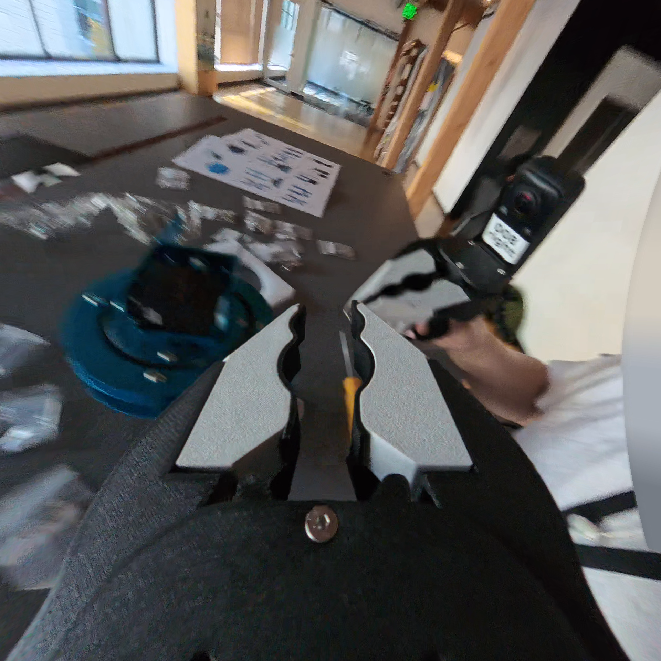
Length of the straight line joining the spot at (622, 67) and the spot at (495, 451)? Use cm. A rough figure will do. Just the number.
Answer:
637
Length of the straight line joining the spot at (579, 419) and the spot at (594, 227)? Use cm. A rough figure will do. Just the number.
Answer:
301
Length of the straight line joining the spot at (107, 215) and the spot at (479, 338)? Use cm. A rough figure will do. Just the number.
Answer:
46
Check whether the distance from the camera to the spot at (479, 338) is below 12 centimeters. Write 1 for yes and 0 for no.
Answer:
0
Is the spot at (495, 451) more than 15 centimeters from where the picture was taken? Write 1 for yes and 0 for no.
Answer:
0
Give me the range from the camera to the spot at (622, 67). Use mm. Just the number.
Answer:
3701
